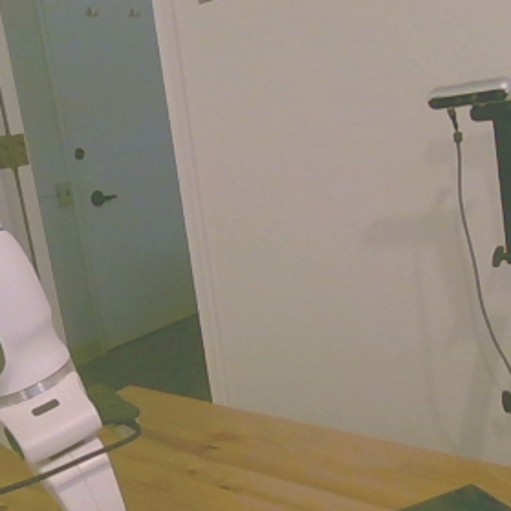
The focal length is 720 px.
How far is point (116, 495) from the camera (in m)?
0.56
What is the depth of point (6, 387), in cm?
56.6
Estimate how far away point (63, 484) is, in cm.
54.0
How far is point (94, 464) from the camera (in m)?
0.55
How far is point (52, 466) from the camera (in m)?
0.54
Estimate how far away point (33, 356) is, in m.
0.57
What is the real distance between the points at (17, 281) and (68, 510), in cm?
18.0
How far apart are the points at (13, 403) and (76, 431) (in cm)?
6.2
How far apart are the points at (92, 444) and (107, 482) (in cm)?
3.2
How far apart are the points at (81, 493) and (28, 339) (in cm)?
12.7
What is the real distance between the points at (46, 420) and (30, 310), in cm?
8.7
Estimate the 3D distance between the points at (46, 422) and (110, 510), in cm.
8.4
